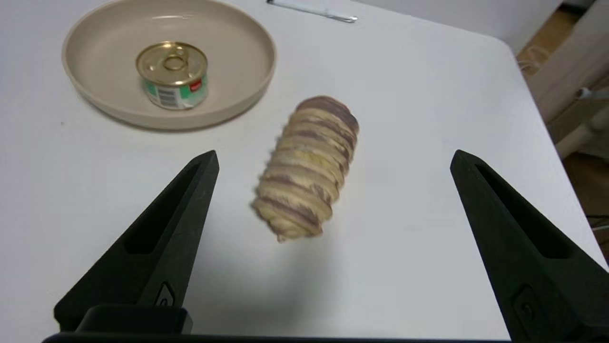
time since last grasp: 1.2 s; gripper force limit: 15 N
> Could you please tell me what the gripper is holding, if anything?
The gripper is not holding anything; its jaws are open.
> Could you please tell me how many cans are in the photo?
There is one can.
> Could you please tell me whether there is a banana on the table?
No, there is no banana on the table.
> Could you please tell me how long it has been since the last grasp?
It has been 1.2 s since the last grasp.
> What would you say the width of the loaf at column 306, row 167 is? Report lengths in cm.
about 6.7 centimetres
